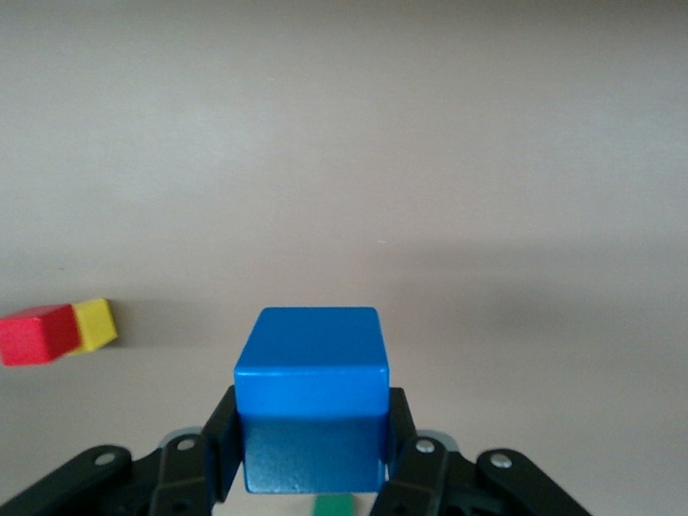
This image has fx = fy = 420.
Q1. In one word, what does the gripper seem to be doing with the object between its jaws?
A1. Grasping

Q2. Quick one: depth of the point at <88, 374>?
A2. 51.5cm

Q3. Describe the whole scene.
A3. A black gripper holds a glossy blue block between its two fingers above a plain, pale surface. A red block and a yellow block sit next to each other at the left, and part of a green object shows at the bottom edge beneath the blue block. The rest of the surface is empty apart from soft shadows.

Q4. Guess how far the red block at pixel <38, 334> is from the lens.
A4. 40.0cm

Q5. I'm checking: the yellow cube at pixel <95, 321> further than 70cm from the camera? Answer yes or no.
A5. No

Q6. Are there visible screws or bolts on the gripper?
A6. Yes, on both fingers.

